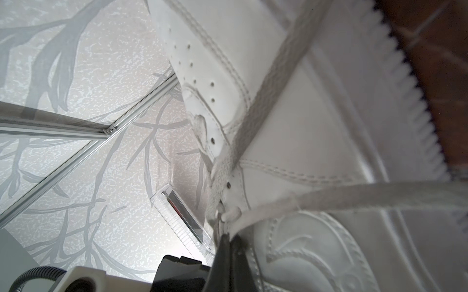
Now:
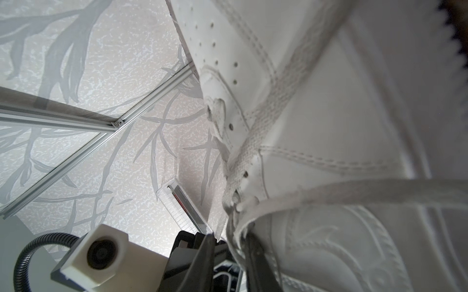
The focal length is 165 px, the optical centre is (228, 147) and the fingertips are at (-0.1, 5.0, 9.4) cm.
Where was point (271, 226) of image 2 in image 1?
[253, 235]
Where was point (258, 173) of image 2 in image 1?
[240, 184]
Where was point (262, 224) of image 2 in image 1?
[245, 234]
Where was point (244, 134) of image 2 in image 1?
[225, 148]
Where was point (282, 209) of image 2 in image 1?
[262, 219]
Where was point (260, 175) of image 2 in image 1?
[242, 187]
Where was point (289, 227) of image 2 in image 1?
[269, 237]
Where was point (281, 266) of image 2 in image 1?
[263, 274]
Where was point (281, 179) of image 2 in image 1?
[260, 191]
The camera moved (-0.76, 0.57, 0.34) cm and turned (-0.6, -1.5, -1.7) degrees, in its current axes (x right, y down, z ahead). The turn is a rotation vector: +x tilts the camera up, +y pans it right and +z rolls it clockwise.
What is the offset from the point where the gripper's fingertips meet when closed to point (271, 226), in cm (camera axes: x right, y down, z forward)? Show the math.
Match in image 1: (253, 235)
Lens distortion: small
Without the rotation = (253, 235) rotated by (0.6, 1.5, 1.7) degrees = (255, 234)
Parallax in x = 255 - 271 = -16 px
Pixels from centre = 255 - 228 = 27 px
Depth = (focal length * move right - pixels from centre * move ahead) / parallax = (165 * (-0.76) - 27 * 0.34) / (-16) = (-125.4 - 9.18) / (-16) = -134.58 / (-16) = 8.4 cm
Right of the camera: about 2.2 cm
Down from the camera: about 3.8 cm
From the fingertips = (right, down, depth) - fingertips = (2.2, 3.8, 8.4) - (-0.1, 5.0, 9.4) = (2.3, -1.2, -1.0) cm
Would the fingertips close on that exact spot? maybe
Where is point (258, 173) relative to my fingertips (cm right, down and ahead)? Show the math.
Match in image 1: (240, 184)
Lens distortion: small
Without the rotation = (240, 184) rotated by (0.6, 1.5, 1.7) degrees = (243, 183)
Parallax in x = 243 - 258 = -15 px
Pixels from centre = 243 - 228 = 15 px
Depth = (focal length * move right - pixels from centre * move ahead) / parallax = (165 * (-0.76) - 15 * 0.34) / (-15) = (-125.4 - 5.1) / (-15) = -130.5 / (-15) = 8.7 cm
Right of the camera = (x - centre x) * depth / focal length = (258 - 228) * 8.7 / 165 = 1.6 cm
Down from the camera = (y - centre y) * depth / focal length = (173 - 147) * 8.7 / 165 = 1.4 cm
From the fingertips = (right, down, depth) - fingertips = (1.6, 1.4, 8.7) - (-0.1, 5.0, 9.4) = (1.7, -3.6, -0.7) cm
Would the fingertips close on that exact spot? no
